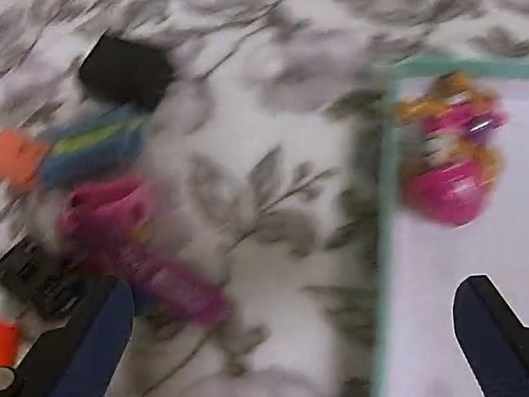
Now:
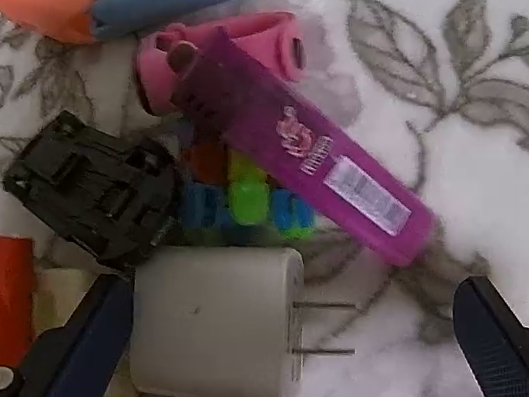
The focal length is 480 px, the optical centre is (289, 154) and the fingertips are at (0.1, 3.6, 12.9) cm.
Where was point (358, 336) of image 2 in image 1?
[188, 371]
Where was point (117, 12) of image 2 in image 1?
[53, 173]
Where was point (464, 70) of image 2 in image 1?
[259, 207]
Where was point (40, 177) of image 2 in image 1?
[9, 273]
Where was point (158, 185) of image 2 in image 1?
[71, 278]
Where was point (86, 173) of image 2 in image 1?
[36, 272]
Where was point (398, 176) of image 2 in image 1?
[211, 278]
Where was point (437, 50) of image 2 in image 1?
[243, 195]
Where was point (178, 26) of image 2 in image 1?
[84, 188]
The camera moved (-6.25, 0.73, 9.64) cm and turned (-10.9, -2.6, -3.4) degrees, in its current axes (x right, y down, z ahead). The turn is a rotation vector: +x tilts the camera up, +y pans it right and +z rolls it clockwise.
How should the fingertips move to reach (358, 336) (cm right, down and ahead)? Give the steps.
Same point in image 1: (188, 371)
Lens distortion: too large to triangulate
Depth by eye ≈ 12.9 cm
Right of the camera ≈ 2.0 cm
Down from the camera ≈ 5.2 cm
Offset = (right, down, depth) - fingertips = (2.0, 5.2, 12.9) - (0.1, 3.6, 12.9) = (1.9, 1.6, 0.0) cm
Would closing now pinch that exact spot? maybe
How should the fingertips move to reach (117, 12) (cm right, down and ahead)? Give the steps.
Same point in image 1: (53, 173)
Lens distortion: too large to triangulate
Depth by eye ≈ 16.6 cm
Right of the camera ≈ -6.5 cm
Down from the camera ≈ -5.3 cm
Offset = (right, down, depth) - fingertips = (-6.5, -5.3, 16.6) - (0.1, 3.6, 12.9) = (-6.6, -8.9, 3.7) cm
Would closing now pinch that exact spot? no
